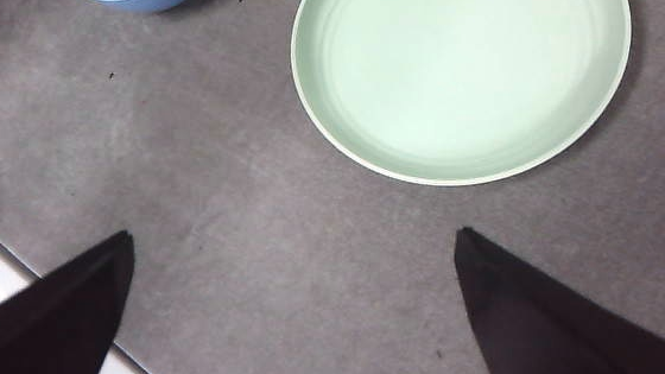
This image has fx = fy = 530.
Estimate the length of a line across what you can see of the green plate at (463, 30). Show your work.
Physical size ≈ 19.8 cm
Edge pixels: (292, 40), (629, 40)
Size in the image = 629 − 292 = 337 px
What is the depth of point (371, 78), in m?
0.358
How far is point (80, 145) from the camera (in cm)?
42.0
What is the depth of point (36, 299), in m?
0.090
